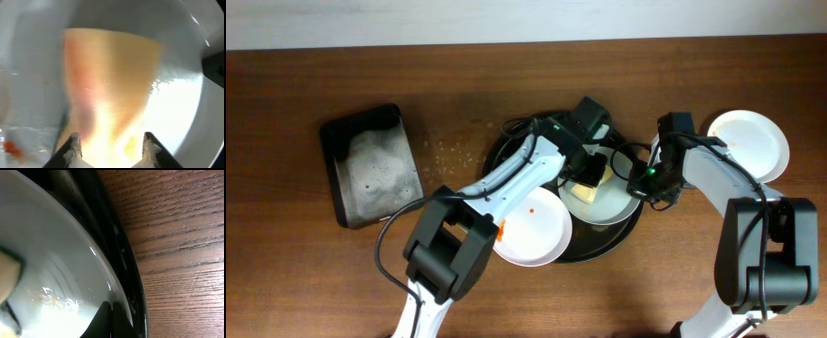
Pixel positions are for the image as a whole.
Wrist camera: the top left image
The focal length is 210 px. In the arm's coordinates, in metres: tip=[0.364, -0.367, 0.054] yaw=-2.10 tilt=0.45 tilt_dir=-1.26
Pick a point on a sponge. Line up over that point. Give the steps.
Sponge: at (107, 84)
Where the gripper would land: (90, 111)
Error right in the picture ≈ 0.014 m
Error up in the picture ≈ 0.018 m
Picture right, in the arm's axes = (cos(yaw), sin(yaw)) = (cos(-2.10), sin(-2.10)) = (-0.505, -0.863)
Picture up, in the arm's axes = (-sin(yaw), cos(yaw)) = (0.863, -0.505)
Move = error right × picture right + error up × picture up = 0.014 × (-0.505, -0.863) + 0.018 × (0.863, -0.505) = (0.008, -0.021) m
New position = tip + move = (0.364, -0.367) + (0.008, -0.021) = (0.372, -0.388) m
Length of the move = √(0.008² + (-0.021)²) = 0.022 m
Lined up before the move (within 0.02 m)? 0.022 ≥ 0.02, so no
